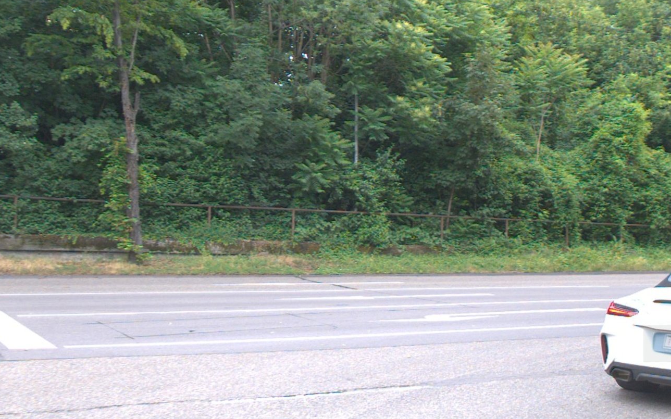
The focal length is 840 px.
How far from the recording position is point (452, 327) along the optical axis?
12.2m

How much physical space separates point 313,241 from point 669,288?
16625mm

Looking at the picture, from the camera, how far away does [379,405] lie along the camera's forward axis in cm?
709

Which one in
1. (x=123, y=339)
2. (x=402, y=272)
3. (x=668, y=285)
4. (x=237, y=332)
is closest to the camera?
(x=668, y=285)

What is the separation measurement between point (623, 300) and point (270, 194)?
55.5 ft

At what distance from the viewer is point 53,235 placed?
66.9ft

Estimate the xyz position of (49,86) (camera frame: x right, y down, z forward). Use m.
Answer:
(-7.14, -2.94, 20.64)

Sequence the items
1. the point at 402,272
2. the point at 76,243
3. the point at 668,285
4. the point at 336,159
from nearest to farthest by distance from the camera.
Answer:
the point at 668,285 → the point at 76,243 → the point at 402,272 → the point at 336,159

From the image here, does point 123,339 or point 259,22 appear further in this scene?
point 259,22

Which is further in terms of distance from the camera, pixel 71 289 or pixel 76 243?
pixel 76 243

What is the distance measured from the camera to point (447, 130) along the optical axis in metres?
25.2

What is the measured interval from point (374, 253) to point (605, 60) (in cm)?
1680

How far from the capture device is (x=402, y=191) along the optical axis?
27608mm

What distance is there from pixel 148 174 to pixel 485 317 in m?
10.8

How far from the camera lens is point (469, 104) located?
24.4 metres

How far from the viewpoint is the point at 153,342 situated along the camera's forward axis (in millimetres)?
9864

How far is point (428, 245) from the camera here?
25.4 m

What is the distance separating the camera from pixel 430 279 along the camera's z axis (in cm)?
2170

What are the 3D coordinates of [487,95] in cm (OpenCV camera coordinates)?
(452, -324, 2543)

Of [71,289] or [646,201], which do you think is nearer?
[71,289]

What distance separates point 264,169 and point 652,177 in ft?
47.7

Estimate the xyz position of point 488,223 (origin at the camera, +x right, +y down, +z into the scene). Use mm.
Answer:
(4838, 424, 26977)

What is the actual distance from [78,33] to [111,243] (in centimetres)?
582
